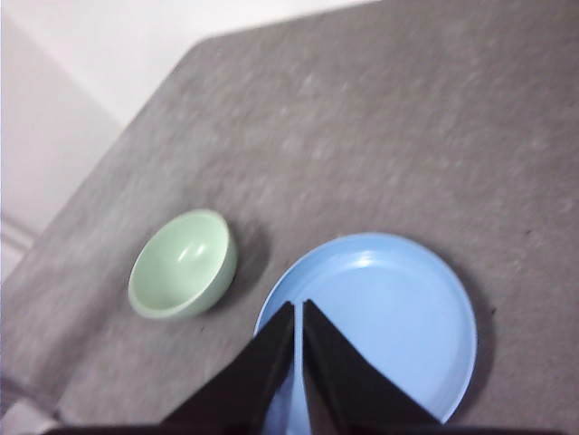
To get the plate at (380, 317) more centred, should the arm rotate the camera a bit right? Yes.
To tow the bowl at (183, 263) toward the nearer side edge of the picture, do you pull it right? No.
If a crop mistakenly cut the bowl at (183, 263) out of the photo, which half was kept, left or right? Right.
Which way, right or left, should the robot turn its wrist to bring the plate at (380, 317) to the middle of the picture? Right.
